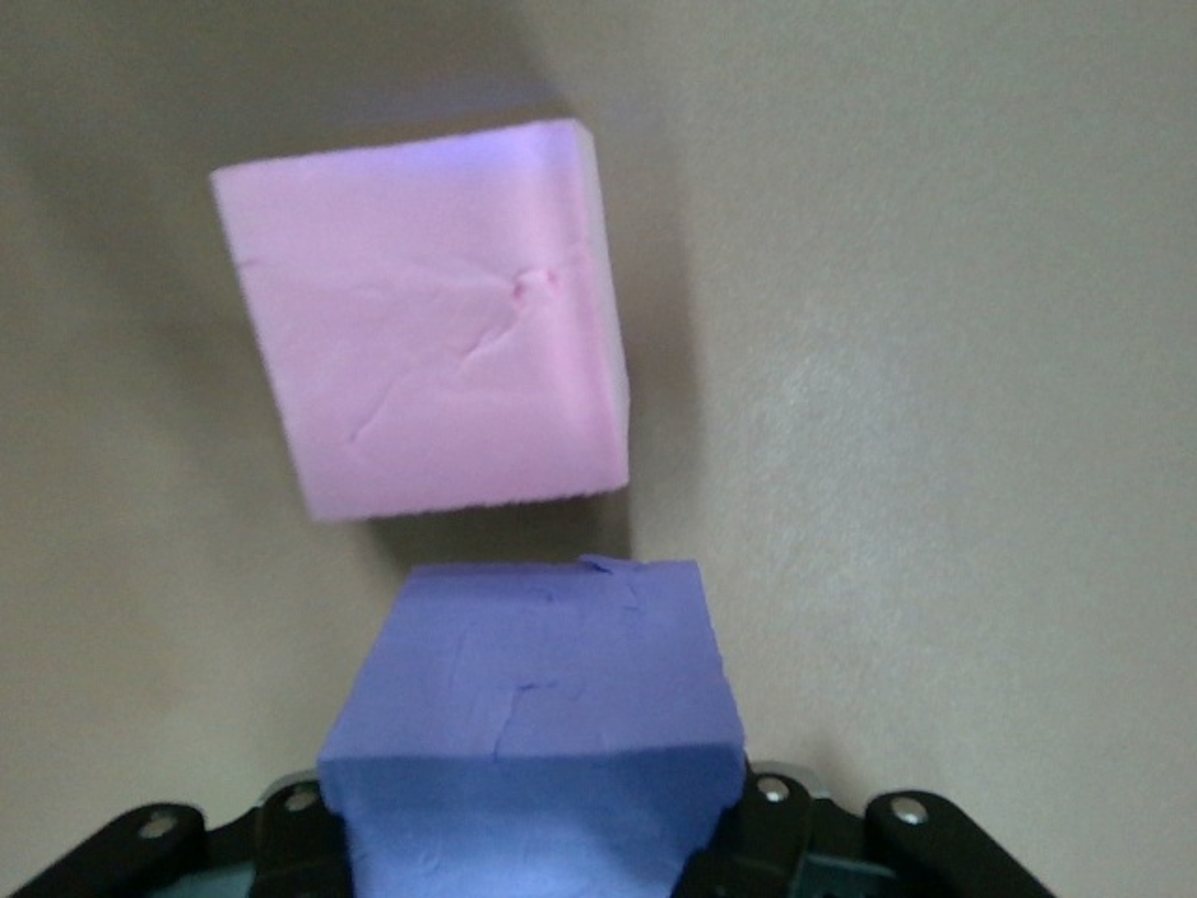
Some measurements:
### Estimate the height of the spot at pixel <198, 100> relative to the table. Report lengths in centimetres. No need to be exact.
0

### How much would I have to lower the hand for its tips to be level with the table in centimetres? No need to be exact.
5

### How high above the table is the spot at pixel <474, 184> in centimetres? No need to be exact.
6

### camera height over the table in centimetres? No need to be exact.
18

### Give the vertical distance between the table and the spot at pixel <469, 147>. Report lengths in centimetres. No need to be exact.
6

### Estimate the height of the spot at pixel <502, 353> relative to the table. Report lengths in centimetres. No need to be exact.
6

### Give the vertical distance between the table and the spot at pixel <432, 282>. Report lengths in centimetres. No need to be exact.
6

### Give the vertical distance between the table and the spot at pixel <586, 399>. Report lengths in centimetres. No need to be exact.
6

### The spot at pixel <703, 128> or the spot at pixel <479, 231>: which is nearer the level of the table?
spot at pixel <703, 128>

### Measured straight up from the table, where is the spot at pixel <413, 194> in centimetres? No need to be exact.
6

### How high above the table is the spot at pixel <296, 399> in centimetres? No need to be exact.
6

